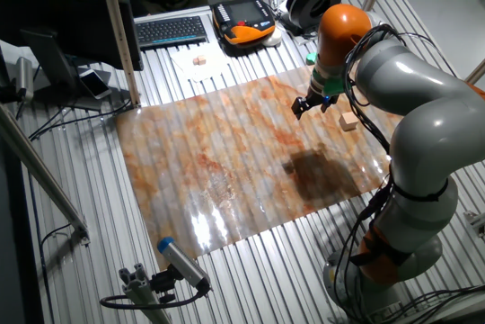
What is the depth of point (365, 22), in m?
0.97
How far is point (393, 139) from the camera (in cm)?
75.9
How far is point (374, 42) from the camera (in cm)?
100.9
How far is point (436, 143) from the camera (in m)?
0.70
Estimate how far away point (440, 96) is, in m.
0.78
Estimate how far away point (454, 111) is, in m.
0.72
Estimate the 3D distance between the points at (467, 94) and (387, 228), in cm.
33.4
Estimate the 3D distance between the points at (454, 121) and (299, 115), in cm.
64.5
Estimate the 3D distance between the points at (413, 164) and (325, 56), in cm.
42.7
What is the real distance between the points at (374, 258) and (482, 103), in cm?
41.6
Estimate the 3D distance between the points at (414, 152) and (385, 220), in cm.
25.5
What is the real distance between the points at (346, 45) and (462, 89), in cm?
30.2
